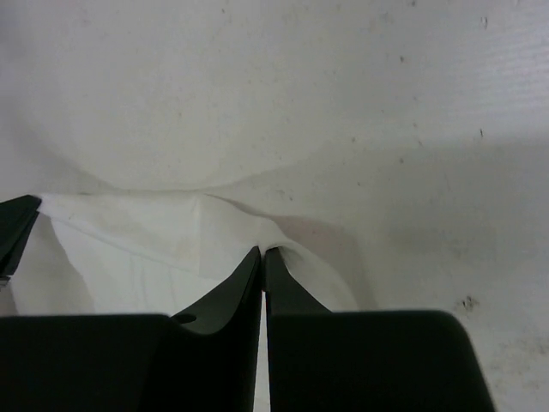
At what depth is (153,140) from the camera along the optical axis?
0.907 feet

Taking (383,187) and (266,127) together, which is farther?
(266,127)

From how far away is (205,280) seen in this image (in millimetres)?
268

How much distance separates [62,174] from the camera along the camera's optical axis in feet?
1.29

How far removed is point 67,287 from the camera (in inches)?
17.77

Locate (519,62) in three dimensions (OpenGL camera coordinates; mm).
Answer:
(96, 58, -132)

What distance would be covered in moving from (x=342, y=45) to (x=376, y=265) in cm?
11.7

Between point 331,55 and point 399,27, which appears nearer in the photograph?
point 399,27

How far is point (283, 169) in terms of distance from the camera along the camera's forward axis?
208 millimetres

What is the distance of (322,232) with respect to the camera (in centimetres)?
20.0

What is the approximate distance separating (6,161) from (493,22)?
609 millimetres

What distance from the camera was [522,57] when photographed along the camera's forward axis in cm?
13.1

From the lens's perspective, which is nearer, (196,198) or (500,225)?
(500,225)

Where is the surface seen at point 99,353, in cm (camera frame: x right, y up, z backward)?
(-1.7, -1.4, -3.2)

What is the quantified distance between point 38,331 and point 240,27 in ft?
0.69

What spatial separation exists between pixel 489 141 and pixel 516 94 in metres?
0.02

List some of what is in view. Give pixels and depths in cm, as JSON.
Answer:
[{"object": "fabric", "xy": [153, 232], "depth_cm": 28.7}]

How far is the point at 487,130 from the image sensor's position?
14.2 centimetres
